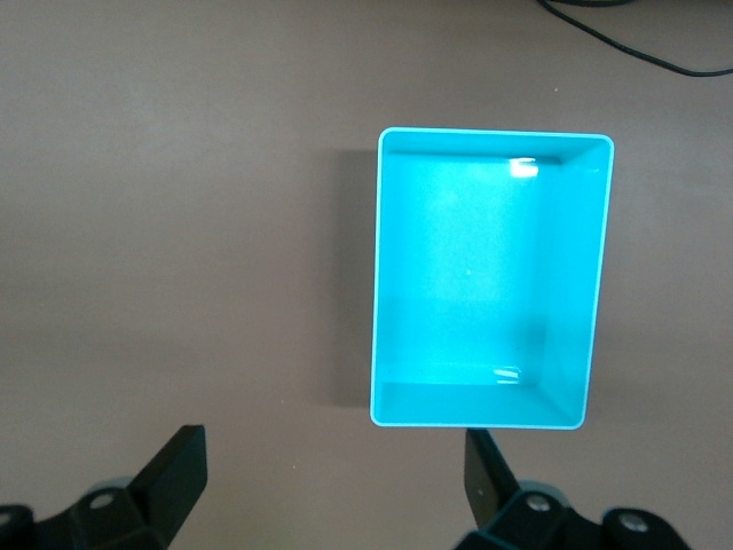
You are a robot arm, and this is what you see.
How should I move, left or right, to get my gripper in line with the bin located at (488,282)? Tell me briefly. Right for the bin located at (488,282).
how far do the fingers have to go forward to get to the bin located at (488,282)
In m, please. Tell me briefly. It's 0.395m.
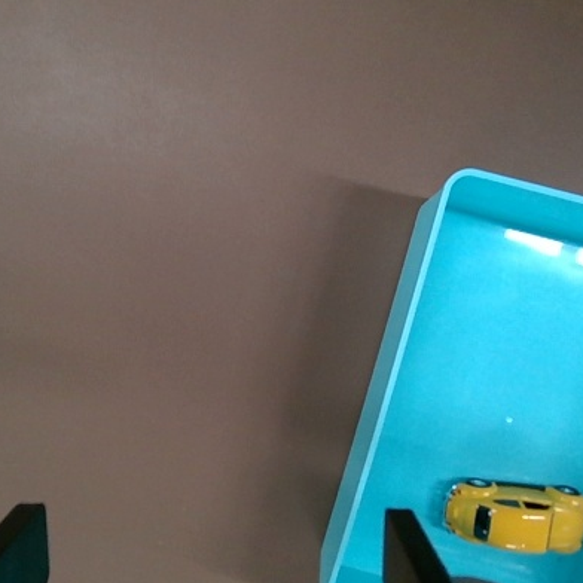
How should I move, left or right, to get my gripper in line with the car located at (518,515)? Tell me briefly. Right for the car located at (518,515).
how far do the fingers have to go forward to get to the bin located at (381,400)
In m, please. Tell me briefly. It's 0.186m.
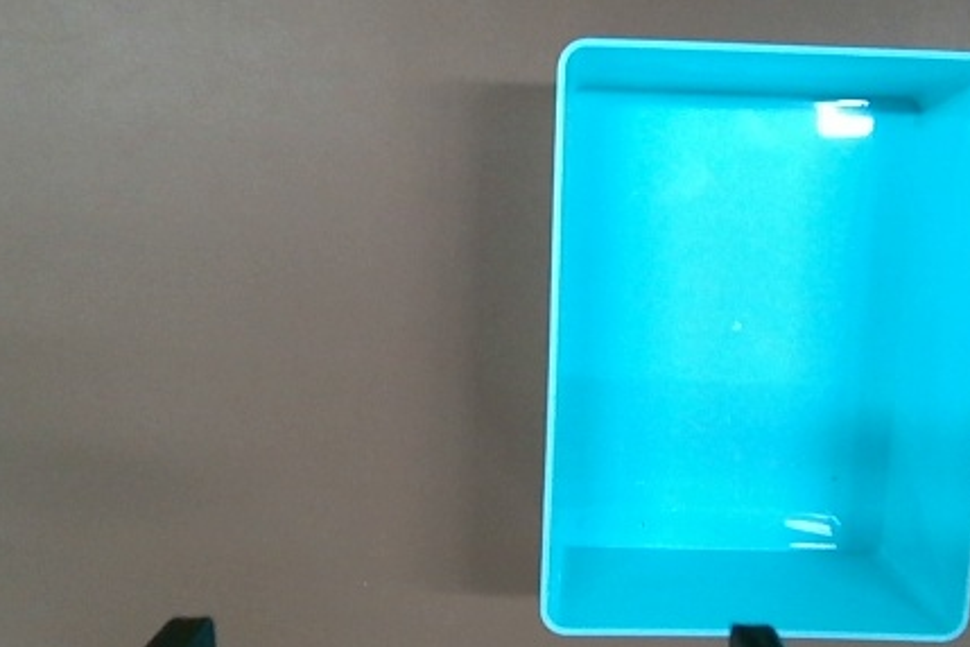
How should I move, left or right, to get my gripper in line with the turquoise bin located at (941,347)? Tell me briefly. Right for the turquoise bin located at (941,347).
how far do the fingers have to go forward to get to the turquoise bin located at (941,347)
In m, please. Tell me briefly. It's 0.330m.
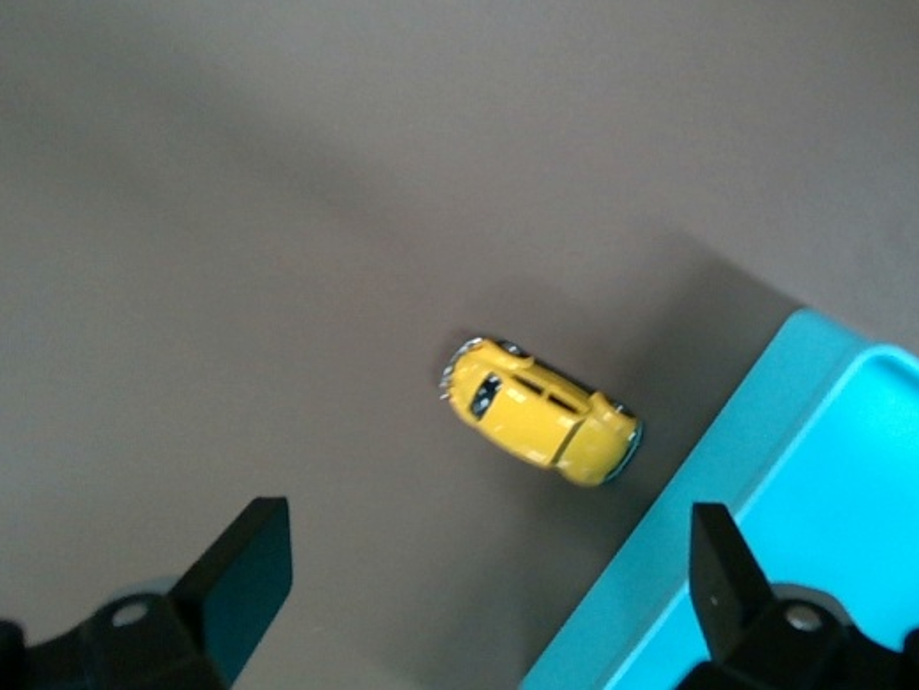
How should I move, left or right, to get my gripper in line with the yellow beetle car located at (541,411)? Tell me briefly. Right for the yellow beetle car located at (541,411).
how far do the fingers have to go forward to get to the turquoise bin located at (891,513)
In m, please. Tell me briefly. It's 0.222m.
